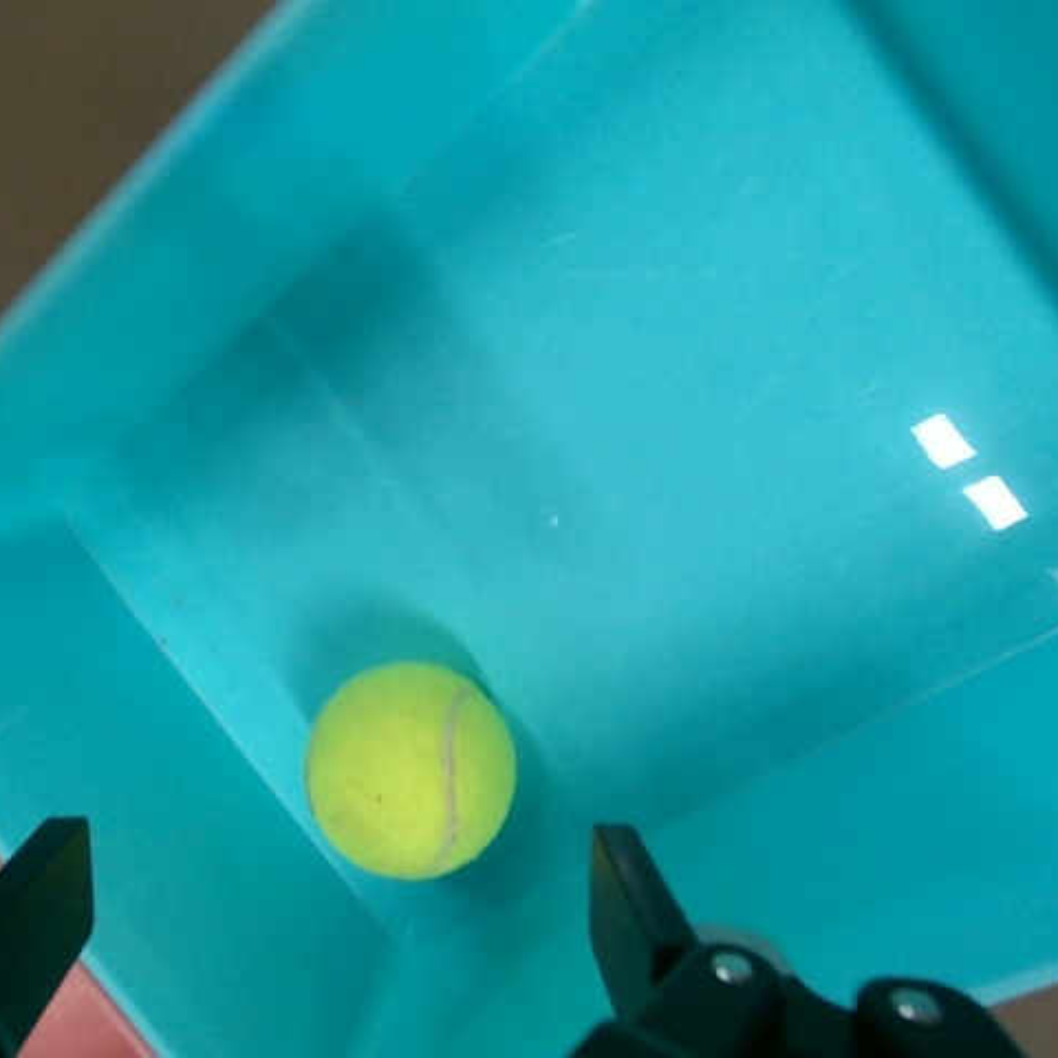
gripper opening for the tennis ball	6.5 cm
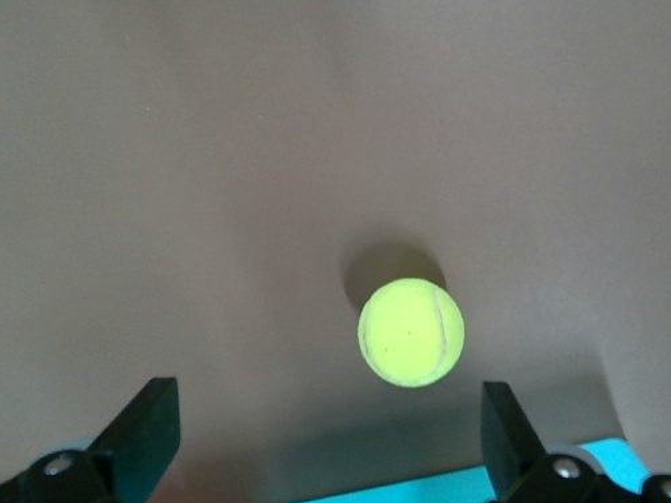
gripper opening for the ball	6.4 cm
